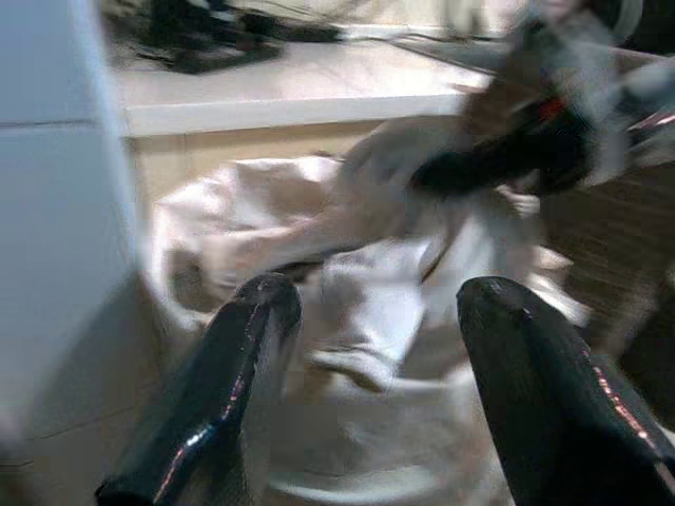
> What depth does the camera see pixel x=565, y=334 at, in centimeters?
approx. 7.0 cm
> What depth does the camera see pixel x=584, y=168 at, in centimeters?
approx. 23.8 cm
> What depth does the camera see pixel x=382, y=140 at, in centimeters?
approx. 27.4 cm
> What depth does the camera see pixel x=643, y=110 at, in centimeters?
approx. 22.0 cm
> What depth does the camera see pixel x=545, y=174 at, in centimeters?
approx. 25.1 cm
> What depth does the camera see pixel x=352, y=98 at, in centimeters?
approx. 62.7 cm
